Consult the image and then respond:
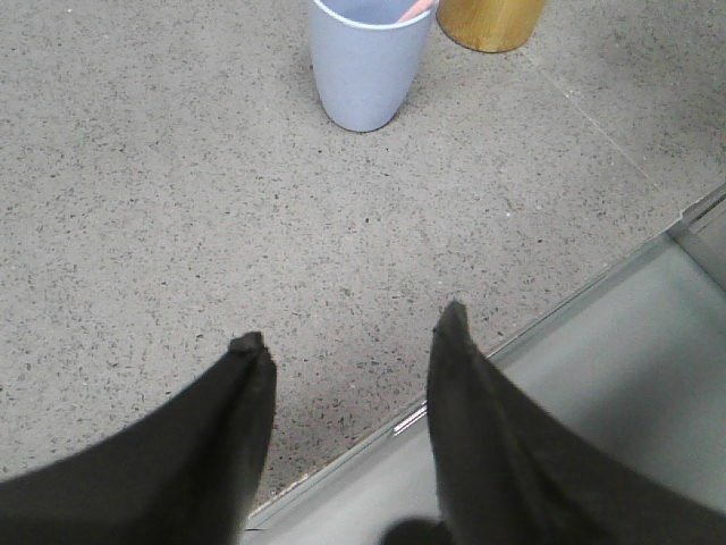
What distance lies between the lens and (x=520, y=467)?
7.6 centimetres

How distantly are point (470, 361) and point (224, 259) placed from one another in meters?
0.266

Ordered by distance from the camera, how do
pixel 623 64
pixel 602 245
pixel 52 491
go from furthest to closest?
pixel 623 64
pixel 602 245
pixel 52 491

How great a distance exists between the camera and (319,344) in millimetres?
327

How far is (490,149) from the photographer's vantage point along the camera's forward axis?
15.80 inches

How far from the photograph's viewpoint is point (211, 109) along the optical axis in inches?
15.65

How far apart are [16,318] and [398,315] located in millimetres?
220

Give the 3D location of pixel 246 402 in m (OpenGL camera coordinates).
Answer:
(-0.020, -0.027, -0.096)

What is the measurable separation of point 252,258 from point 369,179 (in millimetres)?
96

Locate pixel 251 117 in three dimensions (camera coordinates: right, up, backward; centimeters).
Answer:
(-8.0, 9.2, -39.7)

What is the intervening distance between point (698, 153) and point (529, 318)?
0.643 ft

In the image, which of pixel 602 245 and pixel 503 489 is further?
pixel 602 245

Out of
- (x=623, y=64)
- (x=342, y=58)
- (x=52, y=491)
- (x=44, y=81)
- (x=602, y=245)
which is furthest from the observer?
(x=623, y=64)

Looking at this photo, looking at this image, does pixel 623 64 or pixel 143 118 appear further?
pixel 623 64

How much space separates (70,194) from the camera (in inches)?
14.10

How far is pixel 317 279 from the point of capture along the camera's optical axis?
345mm

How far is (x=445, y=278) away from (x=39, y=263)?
0.247 meters

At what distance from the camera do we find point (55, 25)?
0.421 meters

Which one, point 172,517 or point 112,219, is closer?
point 172,517

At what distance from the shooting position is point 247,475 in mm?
97

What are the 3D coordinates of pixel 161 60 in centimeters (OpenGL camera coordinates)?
(-15.0, 13.8, -41.4)

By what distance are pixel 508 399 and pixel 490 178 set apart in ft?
1.032

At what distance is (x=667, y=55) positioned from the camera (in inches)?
18.08
